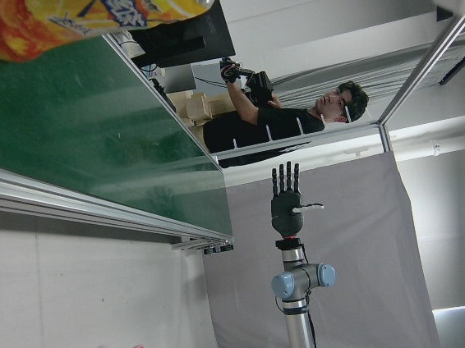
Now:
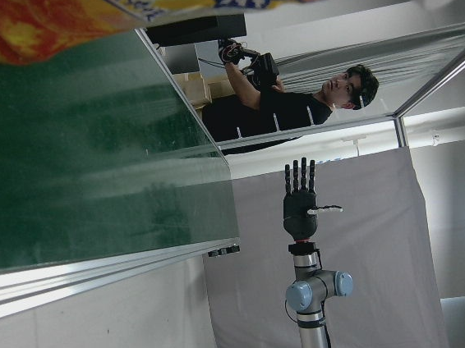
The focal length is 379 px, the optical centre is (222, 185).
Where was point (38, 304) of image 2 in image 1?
[27, 197]
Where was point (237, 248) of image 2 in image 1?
[231, 246]
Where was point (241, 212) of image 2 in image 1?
[238, 217]
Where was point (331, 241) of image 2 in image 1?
[322, 242]
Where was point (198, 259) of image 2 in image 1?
[197, 260]
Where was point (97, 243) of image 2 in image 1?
[70, 179]
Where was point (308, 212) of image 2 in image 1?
[293, 210]
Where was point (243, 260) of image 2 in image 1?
[241, 262]
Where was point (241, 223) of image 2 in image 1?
[238, 227]
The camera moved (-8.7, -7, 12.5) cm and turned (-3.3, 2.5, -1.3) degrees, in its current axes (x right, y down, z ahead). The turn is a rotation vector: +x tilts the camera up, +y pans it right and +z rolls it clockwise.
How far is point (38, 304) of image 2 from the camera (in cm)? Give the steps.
Match in image 1: (27, 197)
Lens distortion: small
Corrected for the turn = (27, 197) rotated by (3.3, -2.5, 1.3) degrees = (6, 170)
Disparity in y = 170 - 304 = -134 px
Pixels from centre = 170 - 185 = -15 px
Depth = (focal length × move down - pixels from centre × move ahead) / disparity = (379 × (-7) - (-15) × 12.5) / (-134) = (-2653 - (-187.5)) / (-134) = -2465.5 / (-134) = 18.4 cm
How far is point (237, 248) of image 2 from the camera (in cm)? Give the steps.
Match in image 1: (231, 246)
Lens distortion: small
Corrected for the turn = (231, 246) rotated by (3.3, -2.5, 1.3) degrees = (213, 224)
Disparity in x = 213 - 237 = -24 px
Pixels from centre = 213 - 222 = -9 px
Depth = (focal length × move right - pixels from centre × move ahead) / disparity = (379 × (-8.7) - (-9) × 12.5) / (-24) = (-3297.3 - (-112.5)) / (-24) = -3184.8 / (-24) = 132.7 cm
